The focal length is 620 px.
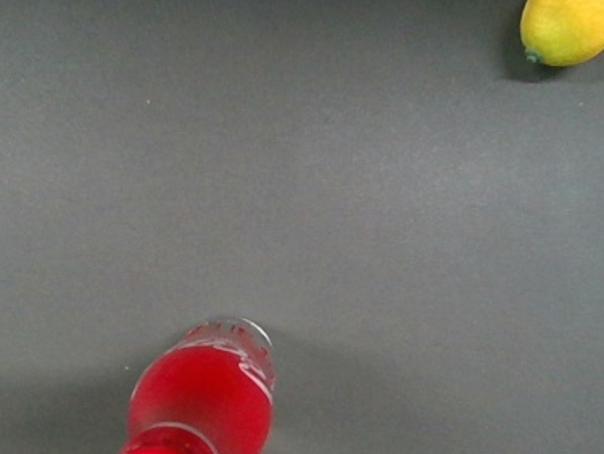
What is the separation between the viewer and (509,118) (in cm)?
34.6

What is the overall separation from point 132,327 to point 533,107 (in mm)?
246

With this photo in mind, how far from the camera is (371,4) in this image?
0.344 metres

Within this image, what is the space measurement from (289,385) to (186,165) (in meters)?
0.131

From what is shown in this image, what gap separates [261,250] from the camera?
1.096ft

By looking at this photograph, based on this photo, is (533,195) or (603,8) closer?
(603,8)

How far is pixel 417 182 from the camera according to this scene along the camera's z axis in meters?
0.341

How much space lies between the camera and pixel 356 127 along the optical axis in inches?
13.41

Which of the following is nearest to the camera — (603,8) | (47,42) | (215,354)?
(215,354)

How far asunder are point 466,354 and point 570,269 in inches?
2.87

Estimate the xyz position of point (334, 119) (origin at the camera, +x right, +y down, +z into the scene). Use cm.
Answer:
(1.7, -5.7, 34.0)

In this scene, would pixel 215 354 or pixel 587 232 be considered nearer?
pixel 215 354

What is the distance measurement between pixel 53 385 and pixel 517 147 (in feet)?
0.925

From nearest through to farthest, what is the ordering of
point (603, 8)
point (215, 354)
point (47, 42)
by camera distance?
point (215, 354), point (603, 8), point (47, 42)

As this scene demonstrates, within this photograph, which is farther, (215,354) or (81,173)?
(81,173)

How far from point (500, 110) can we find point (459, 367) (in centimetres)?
14.0

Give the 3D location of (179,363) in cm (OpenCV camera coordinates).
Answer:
(-4.1, 4.5, 20.1)

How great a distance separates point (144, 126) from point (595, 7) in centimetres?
22.8

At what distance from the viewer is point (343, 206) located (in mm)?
338

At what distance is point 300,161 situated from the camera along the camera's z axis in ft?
1.108

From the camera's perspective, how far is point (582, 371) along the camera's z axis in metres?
0.342

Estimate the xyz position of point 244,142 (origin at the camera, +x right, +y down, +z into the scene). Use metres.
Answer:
(-0.032, -0.045, 0.336)

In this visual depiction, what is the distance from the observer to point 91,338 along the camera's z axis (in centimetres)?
32.6
